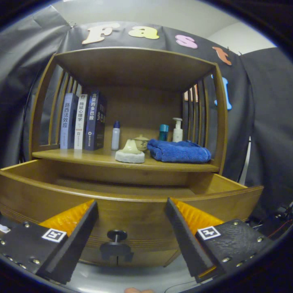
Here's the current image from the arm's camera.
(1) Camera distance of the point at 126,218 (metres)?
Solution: Roughly 0.14 m
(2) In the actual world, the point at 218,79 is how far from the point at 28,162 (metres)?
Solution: Roughly 0.62 m
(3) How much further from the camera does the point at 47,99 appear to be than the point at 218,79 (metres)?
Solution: Roughly 0.25 m
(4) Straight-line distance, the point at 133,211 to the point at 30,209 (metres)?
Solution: Roughly 0.16 m
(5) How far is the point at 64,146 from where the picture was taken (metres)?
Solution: Roughly 0.44 m
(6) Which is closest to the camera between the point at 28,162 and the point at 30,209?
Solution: The point at 30,209
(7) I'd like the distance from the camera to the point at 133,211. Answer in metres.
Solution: Roughly 0.14 m
